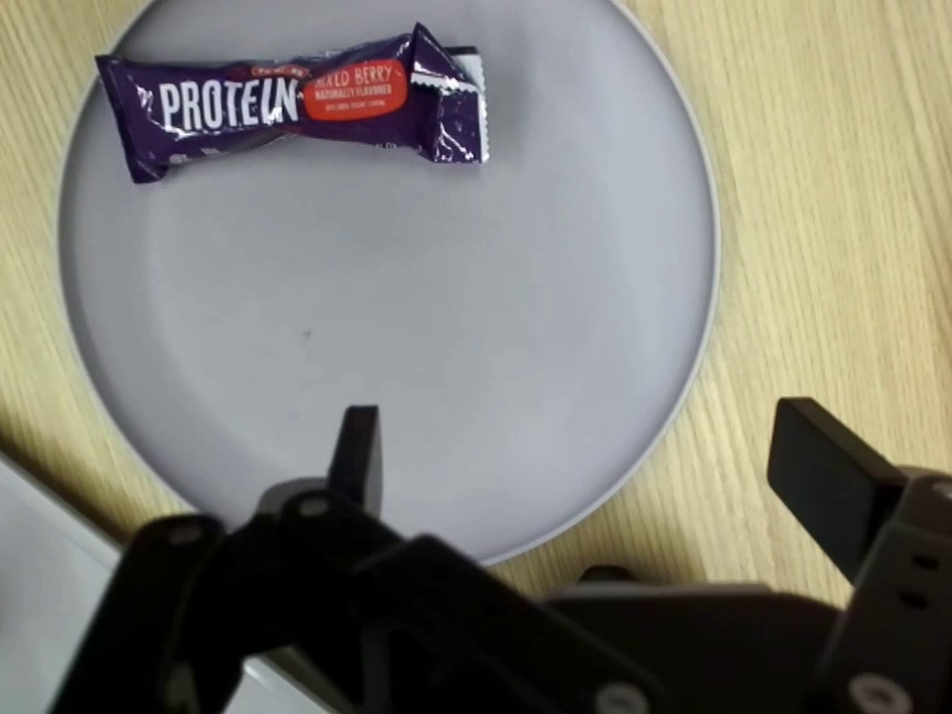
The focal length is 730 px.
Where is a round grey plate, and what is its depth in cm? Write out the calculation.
Position in the image: (414, 277)
Endpoints: (61, 282), (718, 282)
Size in pixels = 718 − 61 = 657 px
Real size ≈ 26.8 cm
Distance = focal length × real size ÷ size in pixels = 730 × 26.8 ÷ 657 = 29.8 cm
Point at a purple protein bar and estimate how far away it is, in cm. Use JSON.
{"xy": [285, 102], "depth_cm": 27.1}
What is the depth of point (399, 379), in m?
0.31
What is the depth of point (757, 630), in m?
0.09
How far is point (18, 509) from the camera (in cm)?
33.1
